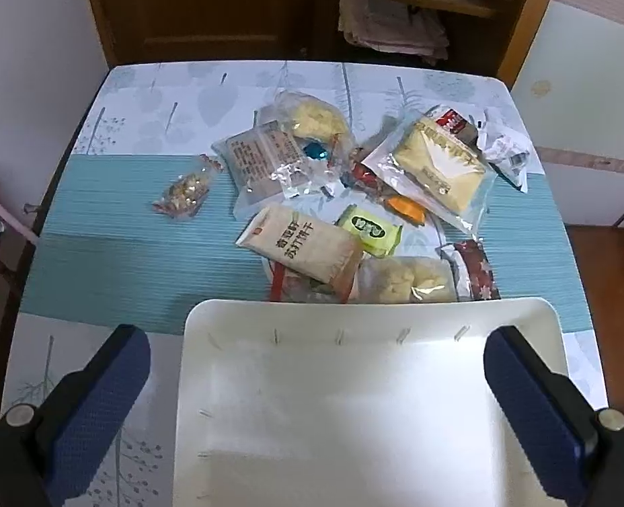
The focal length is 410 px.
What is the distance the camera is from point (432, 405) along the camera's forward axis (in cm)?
36.5

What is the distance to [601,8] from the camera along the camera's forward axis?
0.566m

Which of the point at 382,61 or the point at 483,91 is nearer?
the point at 483,91

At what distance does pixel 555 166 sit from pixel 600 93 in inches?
11.29

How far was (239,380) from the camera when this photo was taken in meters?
0.369

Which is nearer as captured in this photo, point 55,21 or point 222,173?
point 222,173

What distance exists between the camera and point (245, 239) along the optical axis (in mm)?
435

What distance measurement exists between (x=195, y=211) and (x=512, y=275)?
369 millimetres

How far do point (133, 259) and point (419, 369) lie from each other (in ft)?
1.044

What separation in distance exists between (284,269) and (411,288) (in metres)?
0.131

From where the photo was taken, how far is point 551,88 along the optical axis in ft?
2.541

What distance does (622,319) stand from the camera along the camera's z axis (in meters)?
1.141

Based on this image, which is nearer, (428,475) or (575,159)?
(428,475)

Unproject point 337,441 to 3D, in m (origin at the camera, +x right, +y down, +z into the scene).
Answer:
(0.023, 0.171, 0.348)

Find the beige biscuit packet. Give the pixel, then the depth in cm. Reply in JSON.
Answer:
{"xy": [308, 247], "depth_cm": 41.3}

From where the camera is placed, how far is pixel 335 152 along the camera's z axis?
461 millimetres

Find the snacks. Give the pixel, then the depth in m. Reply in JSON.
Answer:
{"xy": [372, 232], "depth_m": 0.438}

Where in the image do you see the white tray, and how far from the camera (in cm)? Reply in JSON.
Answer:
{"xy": [369, 438], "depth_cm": 35.0}

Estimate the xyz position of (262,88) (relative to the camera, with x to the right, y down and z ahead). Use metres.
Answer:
(-0.072, -0.238, 0.563)

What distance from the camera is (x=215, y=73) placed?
577 millimetres
